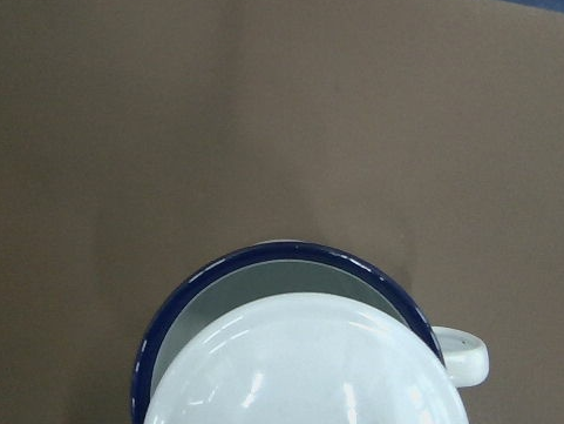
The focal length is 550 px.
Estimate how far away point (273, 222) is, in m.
0.29
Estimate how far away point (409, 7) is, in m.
0.29
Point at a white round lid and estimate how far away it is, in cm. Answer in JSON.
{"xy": [312, 383], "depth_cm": 15.4}
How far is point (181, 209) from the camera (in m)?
0.29
